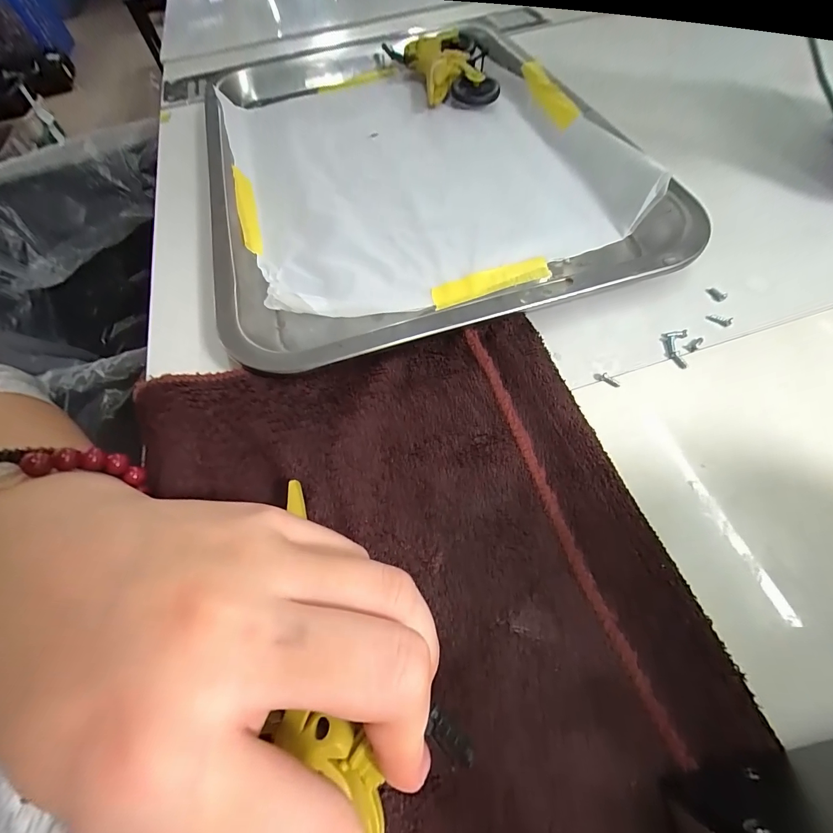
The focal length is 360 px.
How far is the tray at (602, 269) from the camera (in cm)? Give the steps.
Edge pixels: (216, 329), (698, 199)
Real size ≈ 35.8 cm
Size in pixels = √((698 − 216)² + (329 − 199)²) = 499 px
Distance = focal length × real size / size in pixels = 360 × 35.8 / 499 = 25.8 cm
